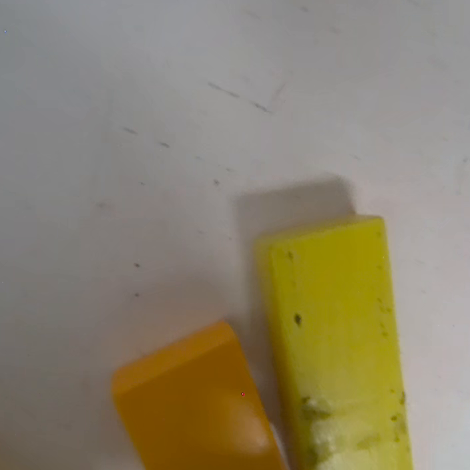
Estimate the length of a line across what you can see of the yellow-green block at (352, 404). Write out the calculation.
Real size ≈ 3.1 cm
Edge pixels: (285, 416), (405, 396)
Apparent size = √((405 − 285)² + (416 − 396)²) = 122 px
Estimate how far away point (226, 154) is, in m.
0.104
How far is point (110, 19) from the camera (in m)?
0.093
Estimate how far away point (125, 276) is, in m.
0.104
